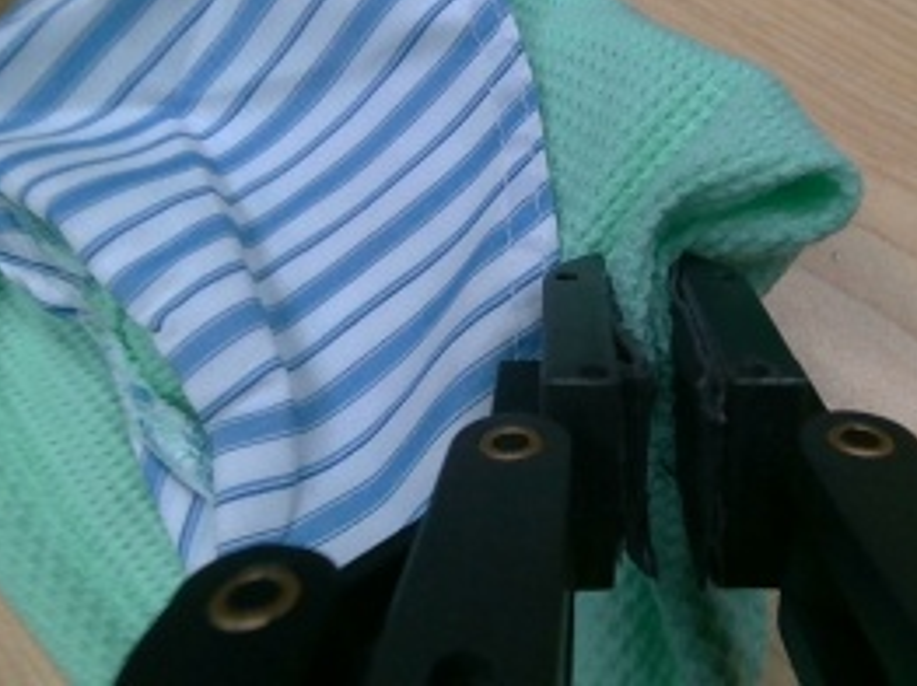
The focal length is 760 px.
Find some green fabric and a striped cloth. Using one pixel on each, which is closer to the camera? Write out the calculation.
Green fabric: at (701, 169), depth ≈ 9.4 cm
Striped cloth: at (225, 145), depth ≈ 12.7 cm
Compare the depths: 9.4 < 12.7
Closer: green fabric
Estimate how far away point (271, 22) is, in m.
0.123
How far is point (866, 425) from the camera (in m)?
0.070
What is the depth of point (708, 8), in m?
0.165
